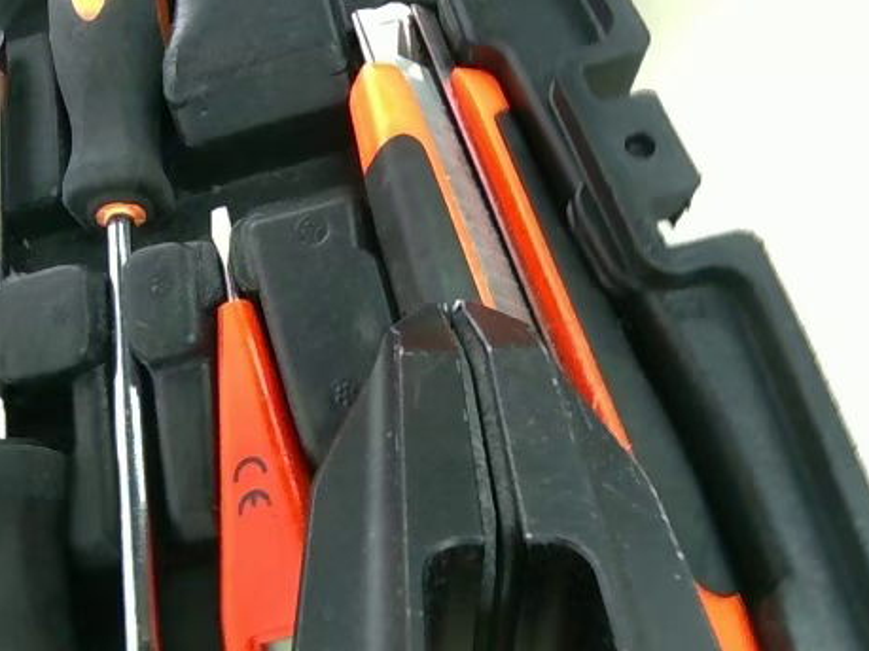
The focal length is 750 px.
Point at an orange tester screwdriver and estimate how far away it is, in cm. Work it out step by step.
Pixel: (266, 481)
Edge pixels: (219, 462), (302, 459)
Size in pixels = √((302 - 219)² + (462 - 459)²) = 83 px
True size ≈ 1.3 cm
Depth = focal length × true size / size in pixels = 750 × 1.3 / 83 = 11.7 cm
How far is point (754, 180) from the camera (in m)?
0.144
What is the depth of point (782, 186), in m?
0.143
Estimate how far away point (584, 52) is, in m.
0.127
